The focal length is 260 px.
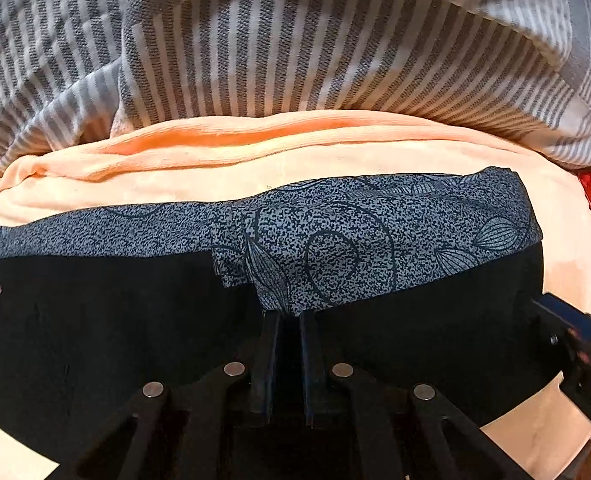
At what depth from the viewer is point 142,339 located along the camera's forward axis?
0.107m

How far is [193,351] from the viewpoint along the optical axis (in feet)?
0.358

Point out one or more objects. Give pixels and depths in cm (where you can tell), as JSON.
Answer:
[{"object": "grey-and-white striped blanket", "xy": [288, 46]}, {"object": "peach sheet", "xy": [245, 161]}, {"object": "pants", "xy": [88, 322], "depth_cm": 10.6}, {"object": "grey-blue patterned waistband", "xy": [356, 250], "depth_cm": 11.6}]

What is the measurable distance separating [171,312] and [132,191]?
0.276ft

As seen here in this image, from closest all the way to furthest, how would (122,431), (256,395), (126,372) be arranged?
(122,431)
(256,395)
(126,372)

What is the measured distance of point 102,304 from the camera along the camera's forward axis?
112 mm

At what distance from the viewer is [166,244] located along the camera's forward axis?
12.7 cm

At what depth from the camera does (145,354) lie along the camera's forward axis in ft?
0.340

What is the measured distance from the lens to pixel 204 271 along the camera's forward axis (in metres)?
0.123

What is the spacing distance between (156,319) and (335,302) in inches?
3.48

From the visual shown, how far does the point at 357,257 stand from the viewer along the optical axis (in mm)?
116

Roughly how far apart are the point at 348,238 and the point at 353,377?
0.062 m

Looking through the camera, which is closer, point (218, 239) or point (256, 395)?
point (256, 395)

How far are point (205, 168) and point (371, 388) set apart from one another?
0.145m

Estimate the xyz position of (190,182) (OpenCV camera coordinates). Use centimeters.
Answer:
(-6.1, -3.5, 14.4)

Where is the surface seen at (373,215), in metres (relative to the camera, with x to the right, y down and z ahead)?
(0.037, -0.012, 0.122)

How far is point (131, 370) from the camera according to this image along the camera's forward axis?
99 mm

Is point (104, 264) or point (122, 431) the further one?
point (104, 264)
